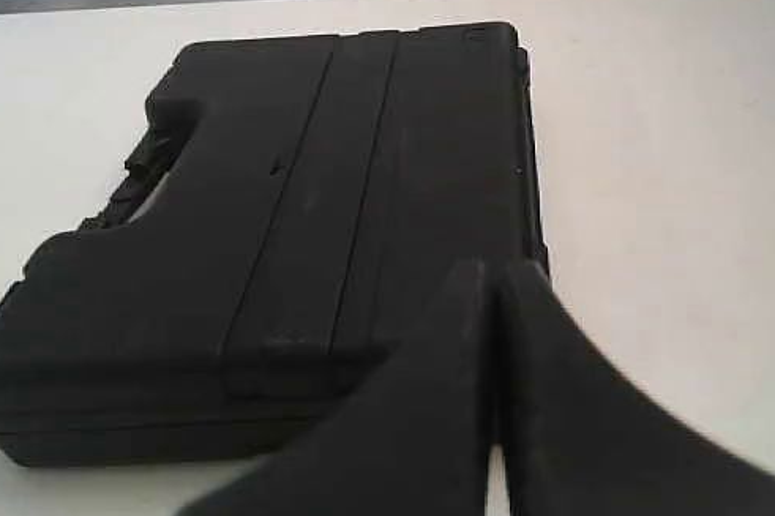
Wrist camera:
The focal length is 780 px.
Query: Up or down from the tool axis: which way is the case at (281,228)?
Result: Down
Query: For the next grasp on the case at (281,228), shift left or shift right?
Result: Left
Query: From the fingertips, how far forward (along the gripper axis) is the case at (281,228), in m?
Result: About 0.202 m
